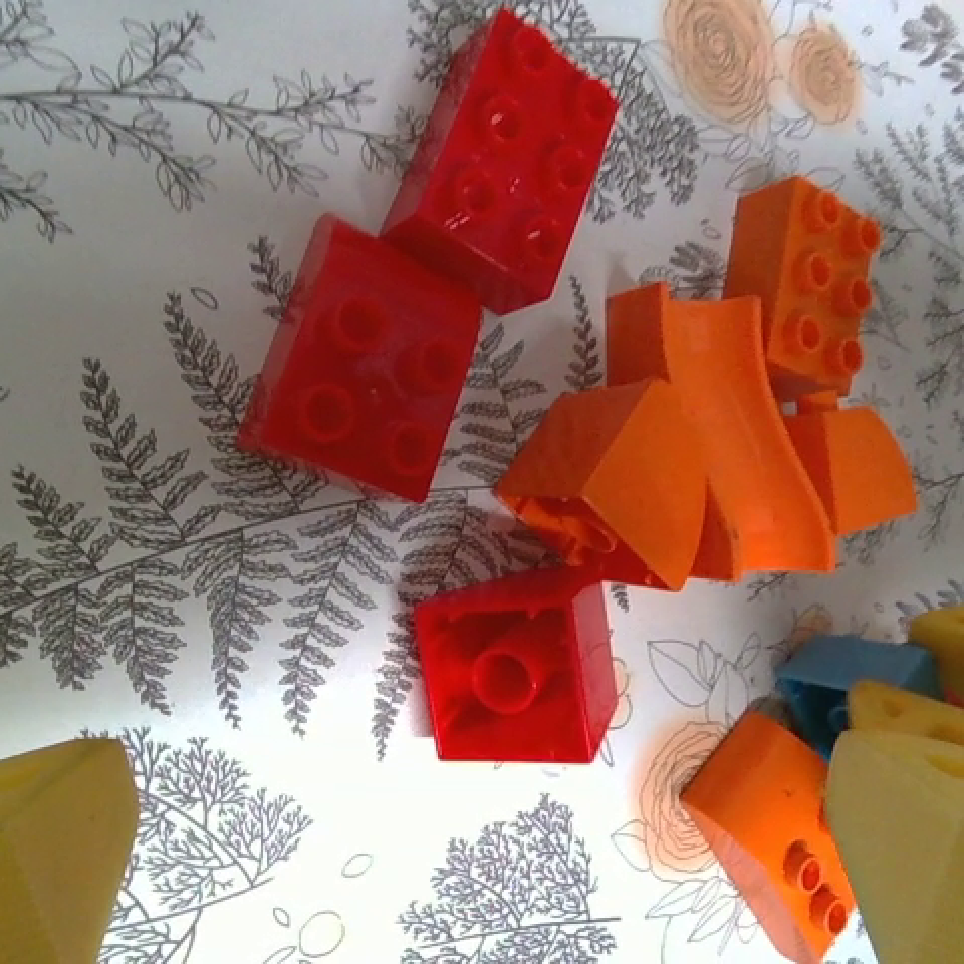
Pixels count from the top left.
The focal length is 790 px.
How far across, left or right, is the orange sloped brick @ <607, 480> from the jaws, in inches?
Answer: 0.9 in right
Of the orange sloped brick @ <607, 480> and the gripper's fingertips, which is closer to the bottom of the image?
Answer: The gripper's fingertips
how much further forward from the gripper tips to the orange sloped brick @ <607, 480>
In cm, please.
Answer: 6.1 cm
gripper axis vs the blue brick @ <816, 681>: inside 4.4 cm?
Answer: No
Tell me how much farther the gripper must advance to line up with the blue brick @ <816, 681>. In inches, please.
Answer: 3.5 in
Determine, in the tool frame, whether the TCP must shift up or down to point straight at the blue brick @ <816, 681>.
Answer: Down
